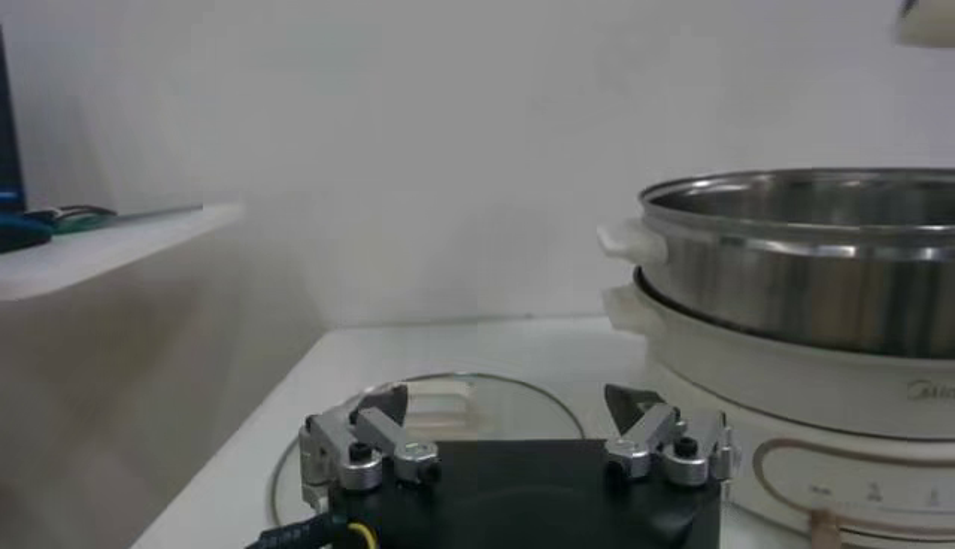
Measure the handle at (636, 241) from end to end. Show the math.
True size ≈ 4.8 cm
Opposite edges: (600, 241), (664, 241)
Size in the image = 664 − 600 = 64 px
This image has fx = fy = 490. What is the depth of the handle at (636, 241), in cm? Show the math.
Depth = focal length × true size / size in the image = 490 × 4.8 / 64 = 36.8 cm
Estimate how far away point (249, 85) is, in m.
0.66
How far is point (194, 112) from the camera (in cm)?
66.8
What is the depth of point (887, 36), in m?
0.61
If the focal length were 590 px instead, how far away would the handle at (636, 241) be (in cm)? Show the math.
Depth = focal length × true size / size in the image = 590 × 4.8 / 64 = 44.2 cm
